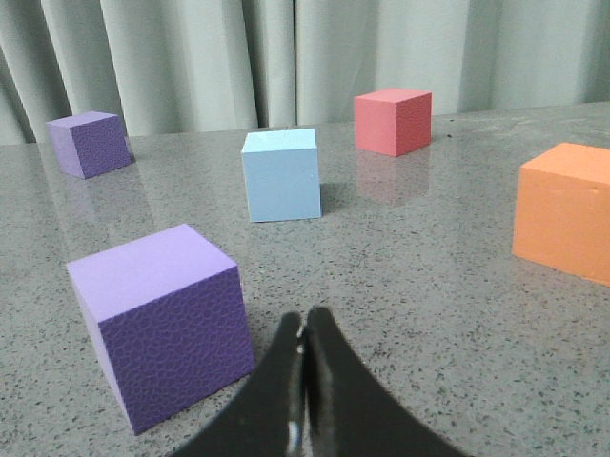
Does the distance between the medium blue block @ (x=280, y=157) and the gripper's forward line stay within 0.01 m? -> no
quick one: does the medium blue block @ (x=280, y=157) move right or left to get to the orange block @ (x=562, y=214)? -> right
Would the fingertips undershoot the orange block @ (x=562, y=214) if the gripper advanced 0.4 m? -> no
